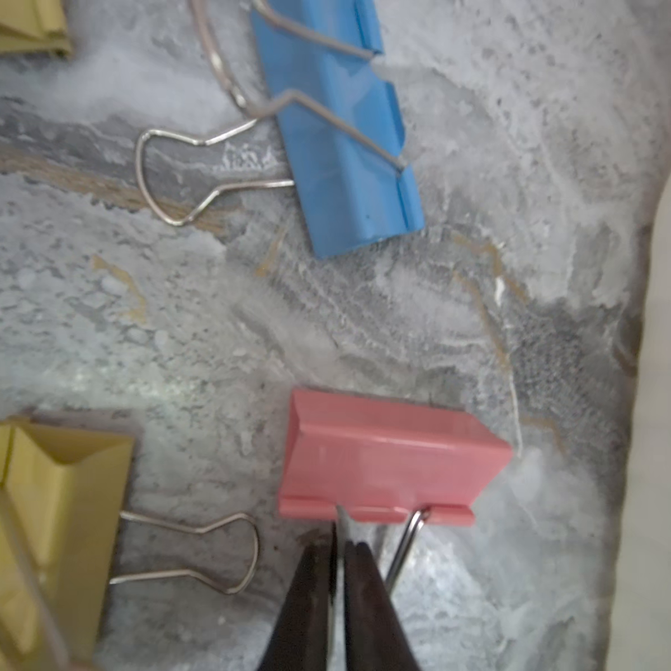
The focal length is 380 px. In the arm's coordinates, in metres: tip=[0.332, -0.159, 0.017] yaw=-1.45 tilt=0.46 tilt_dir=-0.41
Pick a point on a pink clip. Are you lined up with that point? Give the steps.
Pink clip: at (381, 457)
Where the gripper would land: (336, 556)
Error right in the image ~ 0.007 m
Error up in the image ~ 0.027 m
Image right, in the arm's axes = (cos(yaw), sin(yaw)) = (cos(-1.45), sin(-1.45)) = (0.121, -0.993)
Image up, in the arm's axes = (-sin(yaw), cos(yaw)) = (0.993, 0.121)
Move = error right * image right + error up * image up = 0.007 * (0.121, -0.993) + 0.027 * (0.993, 0.121) = (0.028, -0.004) m
New position = tip + move = (0.332, -0.159) + (0.028, -0.004) = (0.360, -0.163) m
Length of the move = sqrt(0.028**2 + (-0.004)**2) = 0.028 m
Lined up (within 0.02 m)? 0.028 >= 0.02, so no
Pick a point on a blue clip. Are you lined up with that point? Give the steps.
Blue clip: at (358, 194)
Where the gripper would land: (336, 556)
Error right in the image ~ 0.002 m
Error up in the image ~ 0.079 m
Image right, in the arm's axes = (cos(yaw), sin(yaw)) = (cos(-1.45), sin(-1.45)) = (0.121, -0.993)
Image up, in the arm's axes = (-sin(yaw), cos(yaw)) = (0.993, 0.121)
Move = error right * image right + error up * image up = 0.002 * (0.121, -0.993) + 0.079 * (0.993, 0.121) = (0.079, 0.008) m
New position = tip + move = (0.332, -0.159) + (0.079, 0.008) = (0.411, -0.151) m
Length of the move = sqrt(0.079**2 + 0.008**2) = 0.079 m
Lined up (within 0.02 m)? 0.079 >= 0.02, so no
